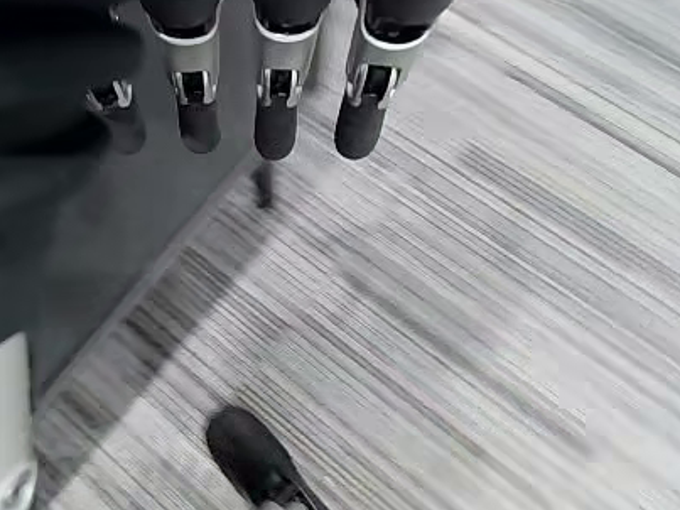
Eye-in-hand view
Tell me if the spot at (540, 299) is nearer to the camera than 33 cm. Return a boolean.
false
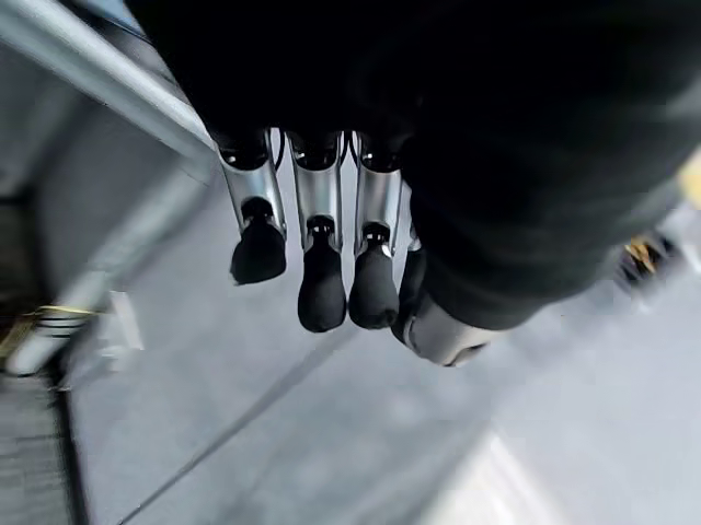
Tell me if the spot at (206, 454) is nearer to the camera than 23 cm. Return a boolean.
false
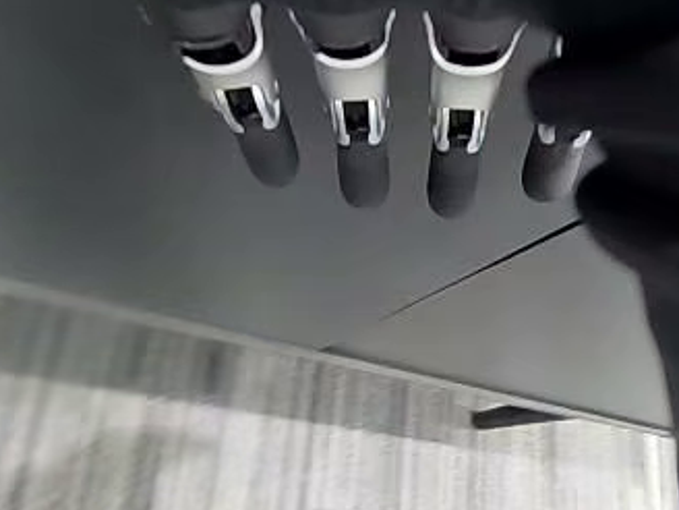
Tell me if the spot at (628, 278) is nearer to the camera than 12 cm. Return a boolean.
false
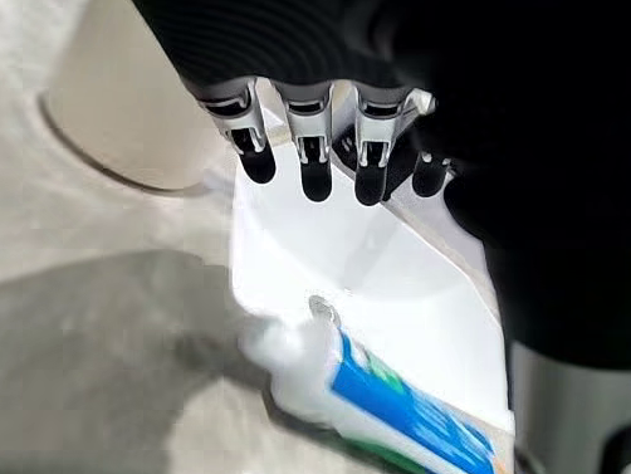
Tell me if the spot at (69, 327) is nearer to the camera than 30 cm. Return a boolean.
true
